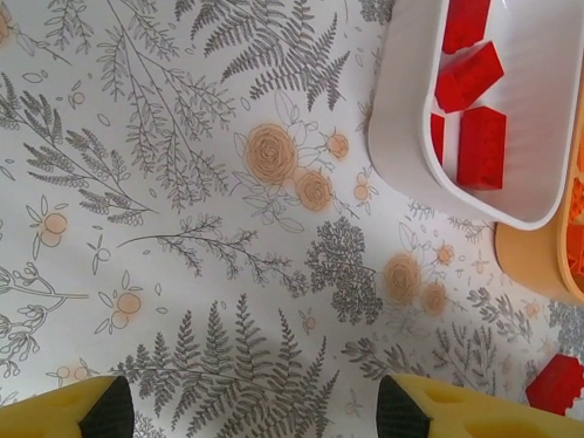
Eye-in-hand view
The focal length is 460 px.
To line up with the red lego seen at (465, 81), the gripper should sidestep right.
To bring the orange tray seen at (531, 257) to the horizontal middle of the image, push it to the left.
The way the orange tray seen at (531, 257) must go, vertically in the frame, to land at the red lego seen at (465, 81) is up.
